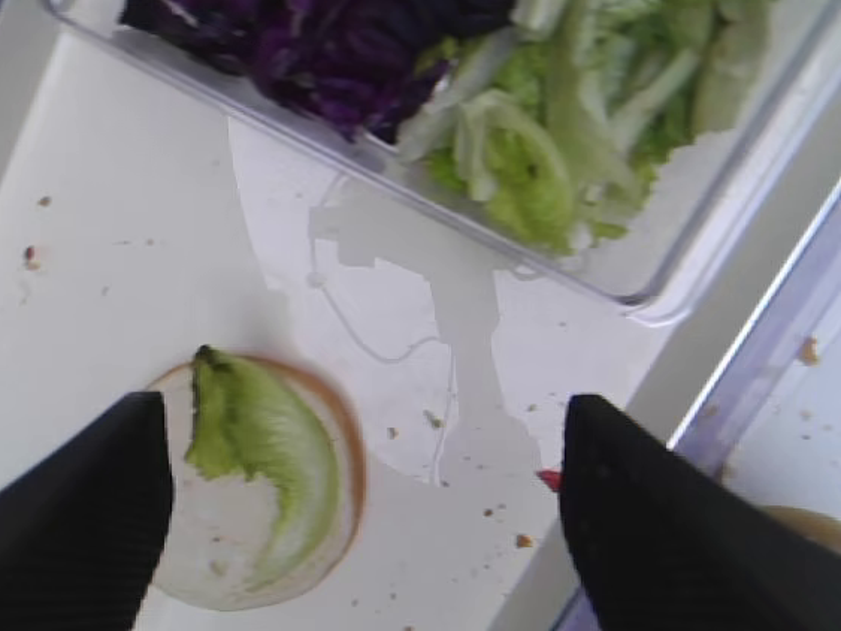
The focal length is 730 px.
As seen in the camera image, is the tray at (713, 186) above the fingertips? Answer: Yes.
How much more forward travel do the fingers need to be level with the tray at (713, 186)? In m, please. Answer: Around 0.130 m forward.
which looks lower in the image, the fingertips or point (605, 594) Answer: In the image, point (605, 594) appears lower than the fingertips.
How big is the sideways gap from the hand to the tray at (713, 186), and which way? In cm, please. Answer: Roughly 11.4 cm to the right.
